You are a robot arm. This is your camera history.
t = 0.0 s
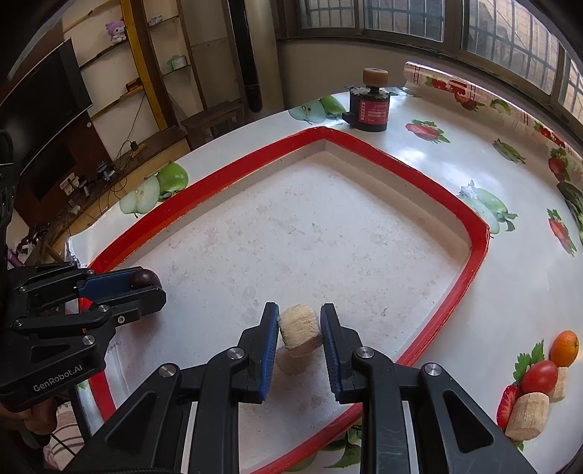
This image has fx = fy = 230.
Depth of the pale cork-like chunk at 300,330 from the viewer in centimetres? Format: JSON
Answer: {"answer_cm": 10.3}
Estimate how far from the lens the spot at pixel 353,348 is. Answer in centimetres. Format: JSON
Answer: {"answer_cm": 7.8}
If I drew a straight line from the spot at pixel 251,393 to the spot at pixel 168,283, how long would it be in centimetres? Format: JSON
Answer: {"answer_cm": 13.5}
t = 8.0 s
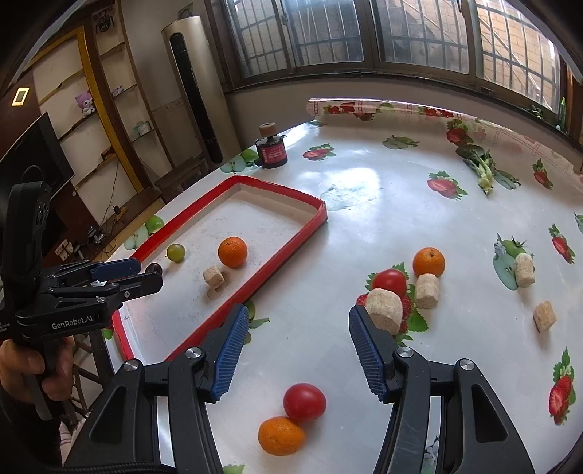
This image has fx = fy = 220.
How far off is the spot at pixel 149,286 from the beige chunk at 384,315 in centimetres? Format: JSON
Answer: {"answer_cm": 19.6}
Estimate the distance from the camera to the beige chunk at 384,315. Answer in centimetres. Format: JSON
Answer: {"answer_cm": 16.7}
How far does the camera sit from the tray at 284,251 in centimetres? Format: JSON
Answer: {"answer_cm": 24.1}
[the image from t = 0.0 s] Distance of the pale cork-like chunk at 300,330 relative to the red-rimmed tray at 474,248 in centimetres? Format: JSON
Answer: {"answer_cm": 15.0}
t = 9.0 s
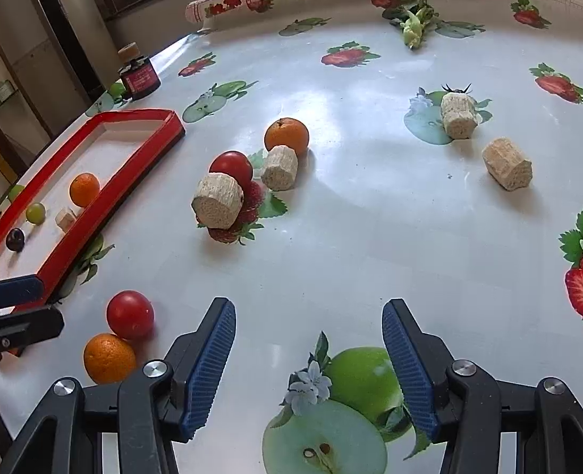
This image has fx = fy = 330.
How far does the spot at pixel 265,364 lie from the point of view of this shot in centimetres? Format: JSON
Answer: {"answer_cm": 16.7}
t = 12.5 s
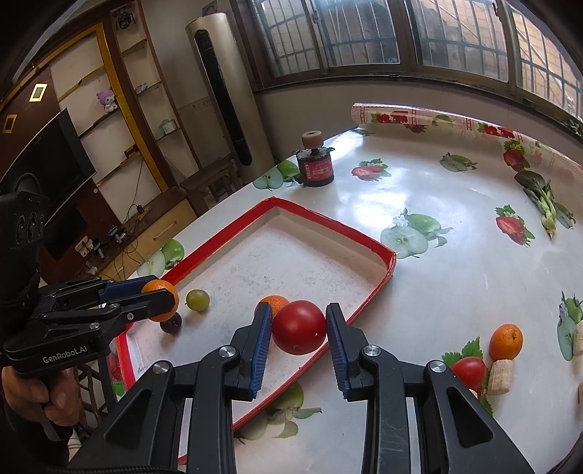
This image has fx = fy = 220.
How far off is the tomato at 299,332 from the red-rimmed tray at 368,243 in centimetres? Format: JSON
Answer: {"answer_cm": 14.7}
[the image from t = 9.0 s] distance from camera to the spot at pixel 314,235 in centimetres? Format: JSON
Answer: {"answer_cm": 21.1}
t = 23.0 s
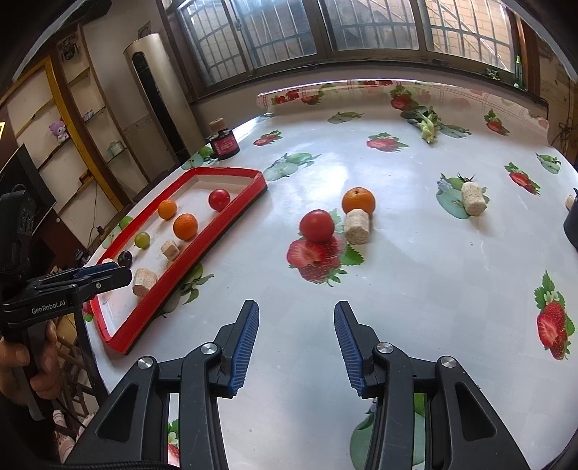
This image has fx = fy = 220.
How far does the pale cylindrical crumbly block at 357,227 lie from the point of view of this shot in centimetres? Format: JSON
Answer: {"answer_cm": 19.6}
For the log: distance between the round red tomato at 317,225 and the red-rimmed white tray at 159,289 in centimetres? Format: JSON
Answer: {"answer_cm": 17.8}
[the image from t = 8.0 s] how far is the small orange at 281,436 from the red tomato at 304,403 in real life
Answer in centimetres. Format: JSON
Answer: {"answer_cm": 3.1}
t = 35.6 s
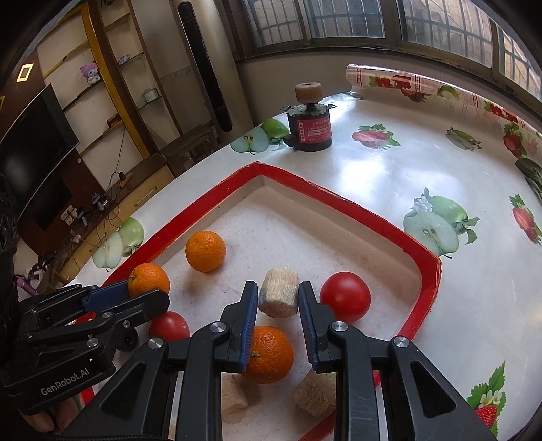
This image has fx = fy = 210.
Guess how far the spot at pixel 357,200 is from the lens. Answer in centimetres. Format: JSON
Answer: {"answer_cm": 19.6}
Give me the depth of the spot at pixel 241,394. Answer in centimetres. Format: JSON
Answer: {"answer_cm": 9.8}
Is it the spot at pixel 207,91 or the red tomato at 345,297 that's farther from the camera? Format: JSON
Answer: {"answer": "spot at pixel 207,91"}
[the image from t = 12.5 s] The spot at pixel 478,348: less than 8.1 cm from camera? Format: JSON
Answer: {"answer": false}
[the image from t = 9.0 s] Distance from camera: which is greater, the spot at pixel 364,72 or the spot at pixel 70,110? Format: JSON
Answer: {"answer": "spot at pixel 70,110"}
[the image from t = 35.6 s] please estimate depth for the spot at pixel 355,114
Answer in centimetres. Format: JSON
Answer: {"answer_cm": 32.9}
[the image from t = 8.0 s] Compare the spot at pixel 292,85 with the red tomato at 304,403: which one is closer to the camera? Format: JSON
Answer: {"answer": "red tomato at 304,403"}
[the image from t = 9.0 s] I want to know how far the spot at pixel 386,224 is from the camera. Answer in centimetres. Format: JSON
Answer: {"answer_cm": 20.2}
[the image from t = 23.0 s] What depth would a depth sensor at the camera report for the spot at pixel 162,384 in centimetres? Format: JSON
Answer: {"answer_cm": 6.1}
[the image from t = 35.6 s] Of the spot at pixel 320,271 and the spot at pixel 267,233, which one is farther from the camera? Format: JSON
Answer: {"answer": "spot at pixel 267,233"}
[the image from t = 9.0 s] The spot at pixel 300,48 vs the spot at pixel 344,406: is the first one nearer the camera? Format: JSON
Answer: {"answer": false}
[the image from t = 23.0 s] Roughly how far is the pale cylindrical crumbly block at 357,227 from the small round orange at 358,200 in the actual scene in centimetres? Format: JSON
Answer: {"answer_cm": 3.5}
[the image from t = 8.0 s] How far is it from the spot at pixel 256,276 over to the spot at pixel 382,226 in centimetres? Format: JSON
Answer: {"answer_cm": 16.9}
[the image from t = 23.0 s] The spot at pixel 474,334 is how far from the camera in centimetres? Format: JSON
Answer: {"answer_cm": 12.3}
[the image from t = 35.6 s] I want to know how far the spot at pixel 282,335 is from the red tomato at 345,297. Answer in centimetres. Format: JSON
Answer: {"answer_cm": 4.2}
